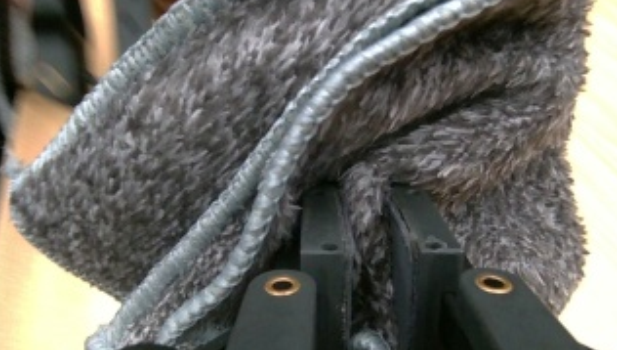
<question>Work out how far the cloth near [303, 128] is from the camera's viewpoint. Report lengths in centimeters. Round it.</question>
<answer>Its depth is about 8 cm.</answer>
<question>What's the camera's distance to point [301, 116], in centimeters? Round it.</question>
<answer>I'd say 8 cm.</answer>
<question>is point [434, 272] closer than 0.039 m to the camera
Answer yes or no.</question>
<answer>No.</answer>
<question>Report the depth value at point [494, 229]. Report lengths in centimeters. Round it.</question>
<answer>Roughly 11 cm.</answer>
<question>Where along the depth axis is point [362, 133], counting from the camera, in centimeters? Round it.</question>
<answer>Maybe 9 cm.</answer>
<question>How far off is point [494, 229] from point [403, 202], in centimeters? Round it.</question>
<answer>Estimated: 3 cm.</answer>
